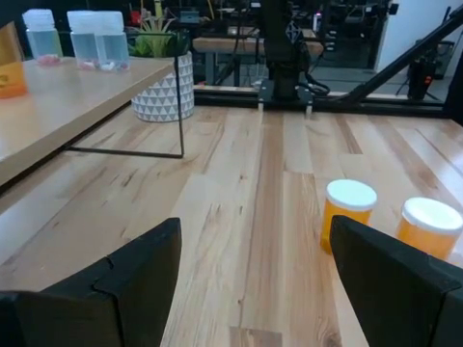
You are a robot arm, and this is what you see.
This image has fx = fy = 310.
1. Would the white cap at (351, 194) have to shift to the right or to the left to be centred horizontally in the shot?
Left.
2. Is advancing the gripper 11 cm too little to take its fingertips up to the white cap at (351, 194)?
Yes.
